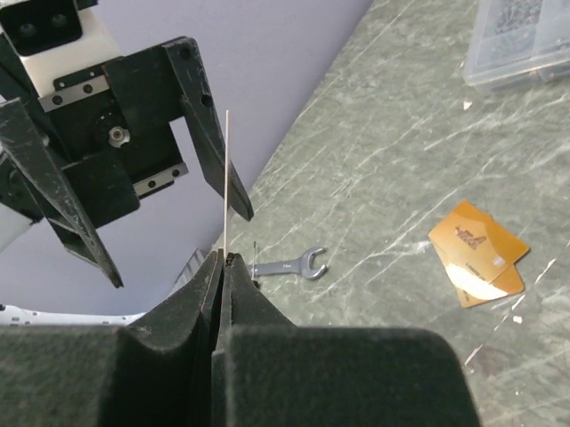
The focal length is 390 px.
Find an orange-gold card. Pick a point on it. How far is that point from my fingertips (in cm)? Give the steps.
Where the fingertips would meet: pixel (225, 260), depth ≈ 14.9 cm
Orange-gold card: pixel (478, 249), depth ≈ 38.2 cm
Forward = object depth − fingertip depth = 38.2 − 14.9 = 23.3 cm
Right of the fingertips ≈ 24.3 cm
Down from the fingertips ≈ 1.9 cm
Distance = √(forward² + right² + down²) = √(23.3² + 24.3² + 1.9²) = 33.7 cm
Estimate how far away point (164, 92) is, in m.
0.262
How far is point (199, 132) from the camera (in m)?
0.253
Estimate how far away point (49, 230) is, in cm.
71.1
